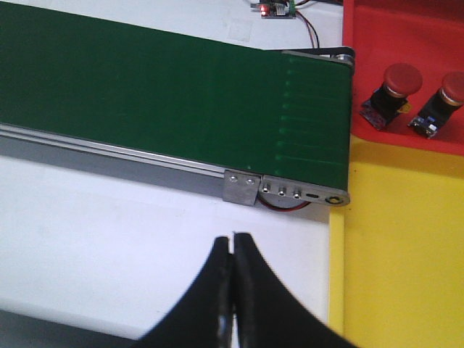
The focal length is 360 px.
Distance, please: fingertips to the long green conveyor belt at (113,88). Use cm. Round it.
Roughly 28 centimeters

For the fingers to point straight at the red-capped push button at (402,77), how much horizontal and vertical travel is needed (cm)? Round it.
Right: 17 centimeters / up: 3 centimeters

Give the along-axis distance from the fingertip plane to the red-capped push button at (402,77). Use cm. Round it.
Roughly 27 centimeters

